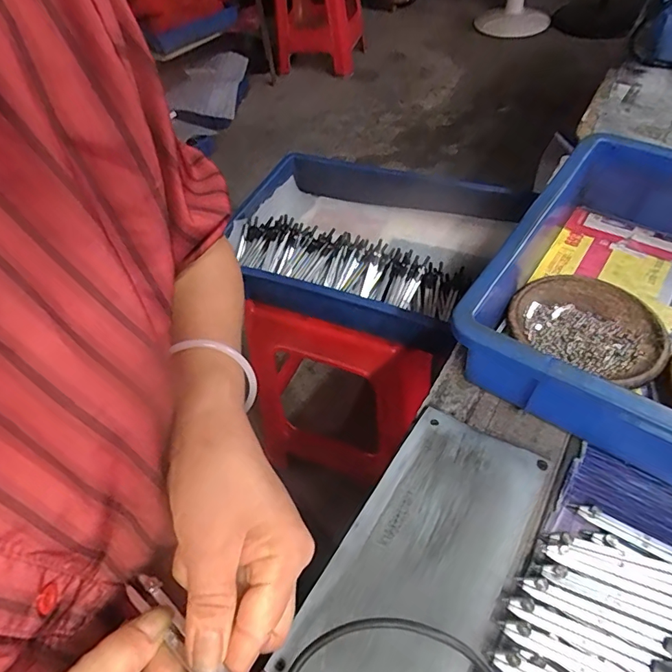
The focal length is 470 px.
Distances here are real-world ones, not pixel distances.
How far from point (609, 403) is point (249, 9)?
2.04 m

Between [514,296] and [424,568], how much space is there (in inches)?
9.11

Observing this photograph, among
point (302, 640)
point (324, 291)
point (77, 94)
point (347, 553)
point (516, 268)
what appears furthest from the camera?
point (324, 291)

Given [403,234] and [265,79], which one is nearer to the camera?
[403,234]

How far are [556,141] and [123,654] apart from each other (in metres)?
1.64

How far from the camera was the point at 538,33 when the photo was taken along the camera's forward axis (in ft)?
6.22

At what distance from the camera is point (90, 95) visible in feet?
0.65

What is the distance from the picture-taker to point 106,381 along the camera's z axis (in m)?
0.21

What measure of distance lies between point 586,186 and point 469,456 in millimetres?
342

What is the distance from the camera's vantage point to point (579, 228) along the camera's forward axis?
0.47 meters

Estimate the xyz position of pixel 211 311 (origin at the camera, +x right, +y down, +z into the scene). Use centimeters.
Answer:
(-8.4, -1.7, 31.8)

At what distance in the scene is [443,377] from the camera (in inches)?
15.06

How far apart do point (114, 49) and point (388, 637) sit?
0.33m

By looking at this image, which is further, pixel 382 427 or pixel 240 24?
pixel 240 24

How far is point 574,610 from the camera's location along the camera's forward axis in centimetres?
26.7

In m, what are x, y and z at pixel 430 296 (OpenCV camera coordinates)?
(0.123, -0.052, 0.617)

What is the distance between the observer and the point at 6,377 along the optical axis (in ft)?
0.60

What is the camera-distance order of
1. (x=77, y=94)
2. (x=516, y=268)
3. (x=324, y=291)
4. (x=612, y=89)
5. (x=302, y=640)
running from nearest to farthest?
(x=77, y=94), (x=302, y=640), (x=516, y=268), (x=324, y=291), (x=612, y=89)

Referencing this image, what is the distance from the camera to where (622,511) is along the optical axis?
30.8 cm

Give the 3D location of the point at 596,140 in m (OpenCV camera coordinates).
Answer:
(0.241, -0.180, 0.436)

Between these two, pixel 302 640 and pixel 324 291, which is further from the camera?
pixel 324 291

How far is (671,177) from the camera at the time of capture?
42.6cm

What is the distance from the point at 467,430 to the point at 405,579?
113 millimetres
